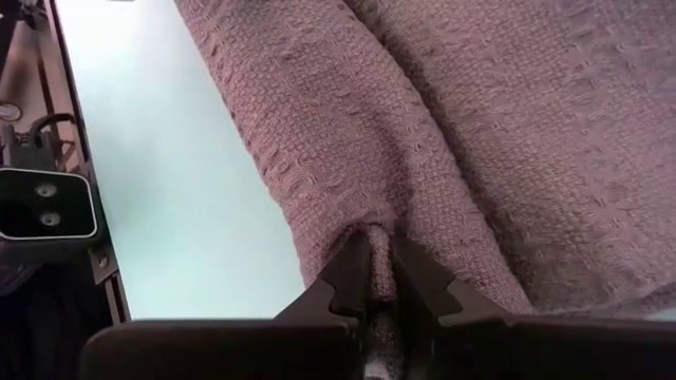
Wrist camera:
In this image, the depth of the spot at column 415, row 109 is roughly 0.109 m.
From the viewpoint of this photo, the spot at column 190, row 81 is 0.212 m away.
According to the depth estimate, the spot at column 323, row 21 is 0.117 m from the camera.
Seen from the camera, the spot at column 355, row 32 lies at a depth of 0.117 m.
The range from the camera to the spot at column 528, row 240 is 0.105 m.
